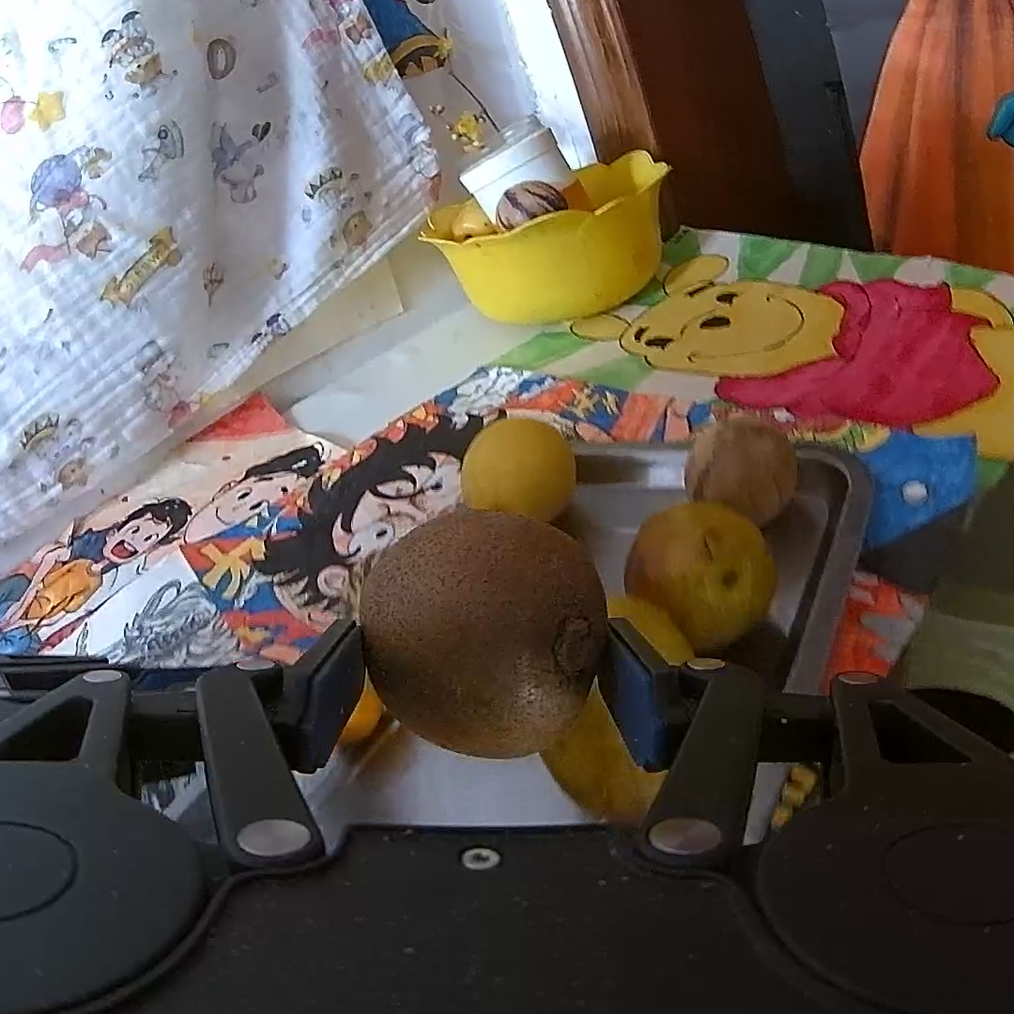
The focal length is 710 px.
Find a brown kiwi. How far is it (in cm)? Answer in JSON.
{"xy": [485, 622], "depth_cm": 11.9}
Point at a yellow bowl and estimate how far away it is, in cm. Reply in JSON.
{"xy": [569, 266], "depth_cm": 49.4}
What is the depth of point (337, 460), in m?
0.479
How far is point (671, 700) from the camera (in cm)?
9.4
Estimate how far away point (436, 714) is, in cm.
12.3
